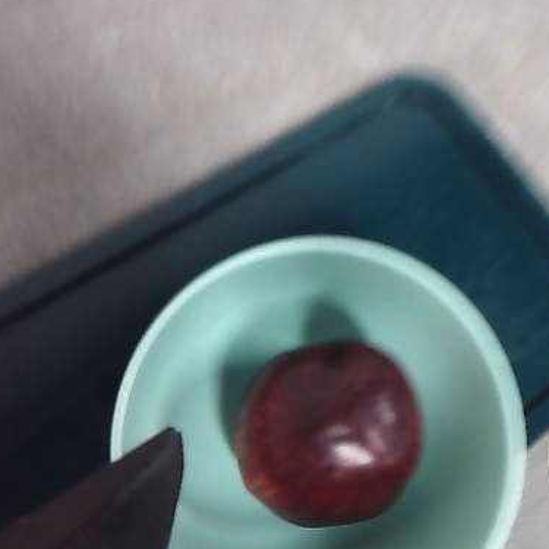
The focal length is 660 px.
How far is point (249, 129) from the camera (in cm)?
28.8
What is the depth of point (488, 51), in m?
0.33
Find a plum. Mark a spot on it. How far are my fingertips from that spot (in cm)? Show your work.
Where the fingertips would meet: pixel (375, 443), depth ≈ 12.3 cm
Plum: pixel (327, 434), depth ≈ 20.7 cm
Forward = object depth - fingertip depth = 20.7 - 12.3 = 8.4 cm
Right of the fingertips ≈ -1.4 cm
Down from the fingertips ≈ 1.7 cm
Total distance = sqrt(forward^2 + right^2 + down^2) = sqrt(8.4^2 + (-1.4)^2 + 1.7^2) = 8.7 cm
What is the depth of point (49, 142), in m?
0.27
